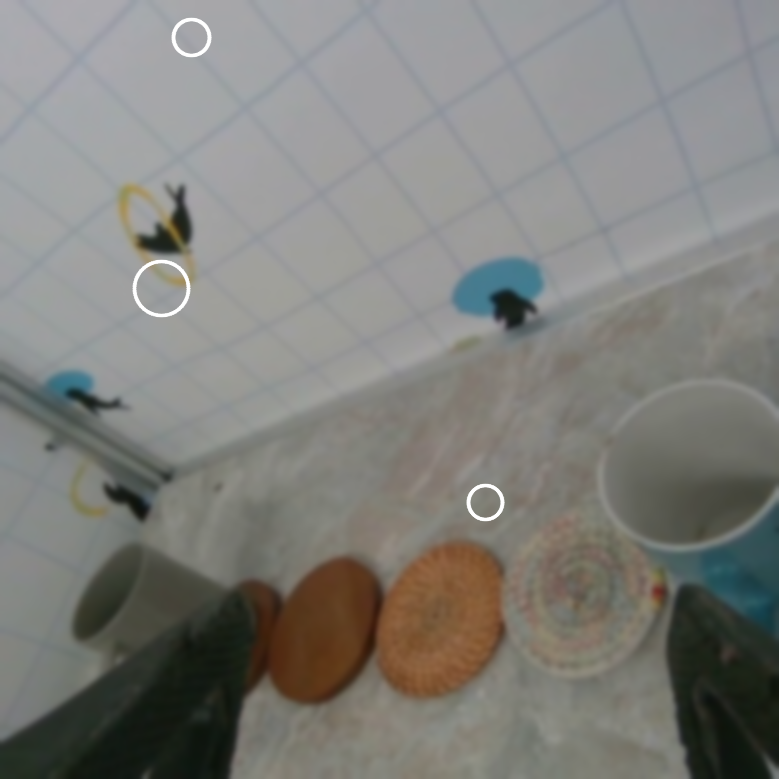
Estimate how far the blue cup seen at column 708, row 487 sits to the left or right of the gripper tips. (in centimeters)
13.2 right

